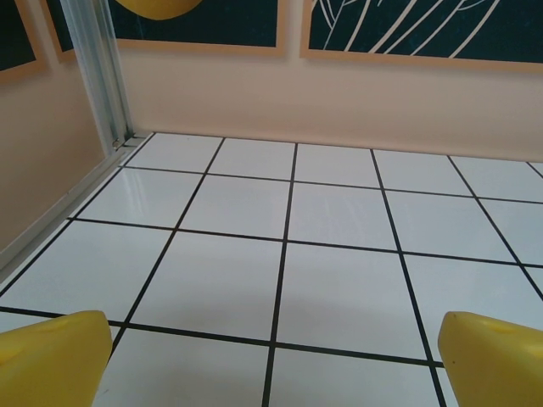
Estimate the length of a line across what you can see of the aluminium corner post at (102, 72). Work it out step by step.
Physical size ≈ 5.2 cm
Opposite edges: (82, 79), (119, 68)
Size in the image = √((119 - 82)² + (79 - 68)²) = 39 px
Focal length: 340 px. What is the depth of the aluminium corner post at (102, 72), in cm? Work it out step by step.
Distance from the camera = focal length × physical size / size in the image = 340 × 5.2 / 39 = 45.3 cm
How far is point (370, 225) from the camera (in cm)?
31.7
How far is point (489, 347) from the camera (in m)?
0.073
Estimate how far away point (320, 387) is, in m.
0.193
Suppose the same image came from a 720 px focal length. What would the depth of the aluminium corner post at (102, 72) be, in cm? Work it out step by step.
Distance from the camera = focal length × physical size / size in the image = 720 × 5.2 / 39 = 96.0 cm
